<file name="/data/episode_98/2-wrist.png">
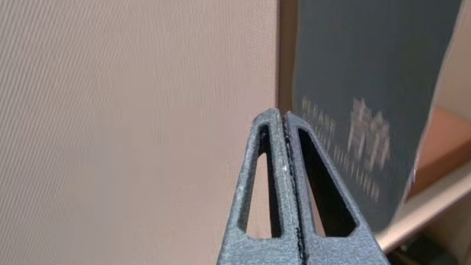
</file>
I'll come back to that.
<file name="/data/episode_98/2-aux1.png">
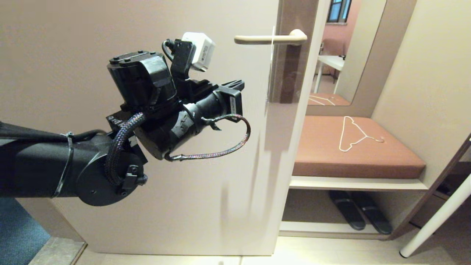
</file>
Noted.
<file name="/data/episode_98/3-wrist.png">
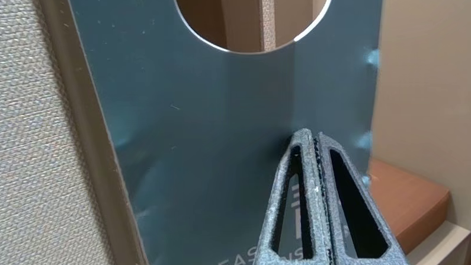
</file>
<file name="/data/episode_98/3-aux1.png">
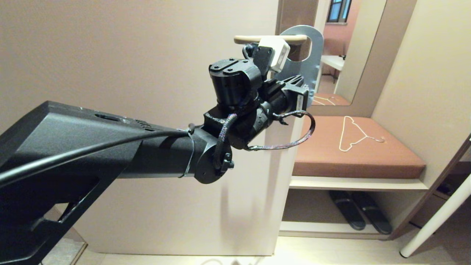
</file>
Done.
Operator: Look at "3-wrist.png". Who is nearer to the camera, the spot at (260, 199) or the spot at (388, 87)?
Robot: The spot at (260, 199)
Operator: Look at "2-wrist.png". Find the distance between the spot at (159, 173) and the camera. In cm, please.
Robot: 23.1cm
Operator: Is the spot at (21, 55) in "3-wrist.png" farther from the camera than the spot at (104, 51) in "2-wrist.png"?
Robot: No
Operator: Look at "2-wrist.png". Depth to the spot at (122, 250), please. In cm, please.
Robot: 23.7cm
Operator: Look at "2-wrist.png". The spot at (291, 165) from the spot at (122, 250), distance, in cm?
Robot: 17.3cm
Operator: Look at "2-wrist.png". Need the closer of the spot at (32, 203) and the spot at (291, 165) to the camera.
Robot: The spot at (291, 165)
